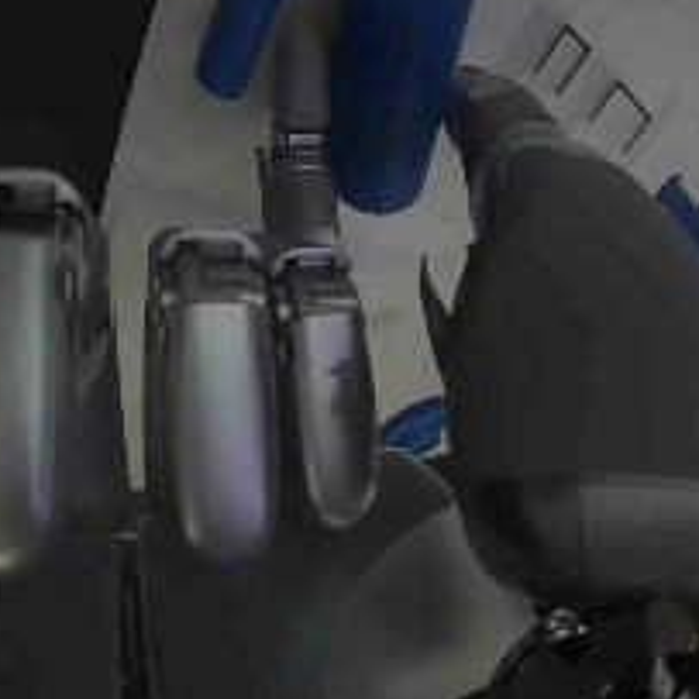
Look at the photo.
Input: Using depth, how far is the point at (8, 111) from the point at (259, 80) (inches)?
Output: Roughly 2.9 inches.
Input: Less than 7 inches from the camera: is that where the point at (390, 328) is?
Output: Nope.
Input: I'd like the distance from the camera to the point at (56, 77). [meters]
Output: Roughly 0.100 meters.
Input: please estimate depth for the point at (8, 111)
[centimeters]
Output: Roughly 10.1 centimeters.
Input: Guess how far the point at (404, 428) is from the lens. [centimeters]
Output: Roughly 33.2 centimeters.
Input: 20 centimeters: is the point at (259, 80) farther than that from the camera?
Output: Nope.
